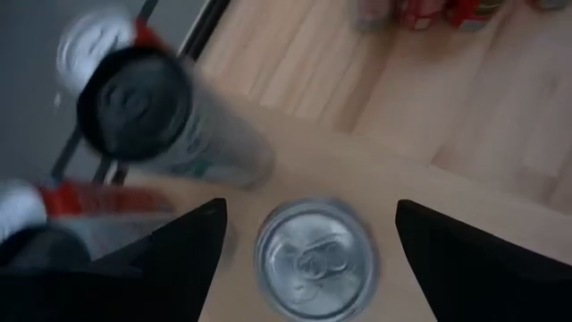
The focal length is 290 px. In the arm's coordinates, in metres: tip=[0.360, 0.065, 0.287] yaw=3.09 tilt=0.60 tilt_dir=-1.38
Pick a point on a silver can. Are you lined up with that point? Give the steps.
Silver can: pixel (100, 32)
Spot straight below the gripper: (330, 226)
Gap right in the picture ≈ -0.121 m
Gap up in the picture ≈ 0.104 m
Picture right, in the arm's axes = (cos(yaw), sin(yaw)) = (cos(3.09), sin(3.09)) = (-0.999, 0.052)
Picture up, in the arm's axes = (-sin(yaw), cos(yaw)) = (-0.052, -0.999)
Move = gap right × picture right + gap up × picture up = -0.121 × (-0.999, 0.052) + 0.104 × (-0.052, -0.999) = (0.115, -0.110) m
New position = tip + move = (0.360, 0.065) + (0.115, -0.110) = (0.475, -0.045) m
Length of the move = √(0.115² + (-0.110)²) = 0.159 m
Lined up (within 0.02 m)? 0.159 ≥ 0.02, so no
